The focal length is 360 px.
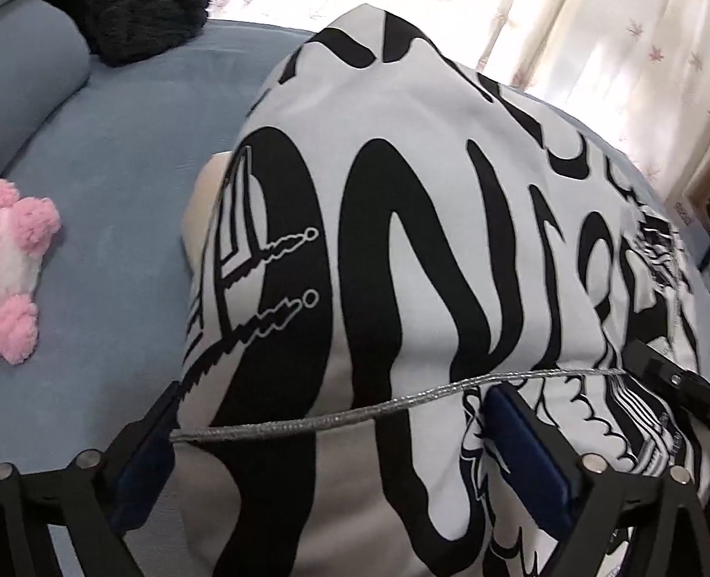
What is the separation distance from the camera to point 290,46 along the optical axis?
1.597 feet

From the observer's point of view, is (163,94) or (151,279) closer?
(151,279)

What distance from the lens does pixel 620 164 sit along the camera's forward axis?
602 millimetres

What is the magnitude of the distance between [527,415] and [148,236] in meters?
0.284

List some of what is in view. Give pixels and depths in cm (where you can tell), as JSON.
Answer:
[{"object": "blue sofa", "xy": [119, 219], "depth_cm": 25.1}, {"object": "large white garment", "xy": [395, 185]}]

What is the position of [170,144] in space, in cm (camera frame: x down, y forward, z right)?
(-15.0, 31.4, -19.1)

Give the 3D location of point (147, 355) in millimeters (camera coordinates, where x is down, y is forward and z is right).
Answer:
(45, 206, -138)

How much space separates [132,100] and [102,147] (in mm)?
105

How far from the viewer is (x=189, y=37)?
45.6 cm

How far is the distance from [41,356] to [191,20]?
64.0 centimetres

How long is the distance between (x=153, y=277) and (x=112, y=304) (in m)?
0.039

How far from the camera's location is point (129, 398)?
187 mm

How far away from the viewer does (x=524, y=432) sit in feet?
0.276

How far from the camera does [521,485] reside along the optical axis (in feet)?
0.266

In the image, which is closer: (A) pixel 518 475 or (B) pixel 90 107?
(A) pixel 518 475

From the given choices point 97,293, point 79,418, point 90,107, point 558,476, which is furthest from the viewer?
point 90,107

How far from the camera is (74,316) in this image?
19.8cm

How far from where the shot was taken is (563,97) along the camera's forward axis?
0.715 metres
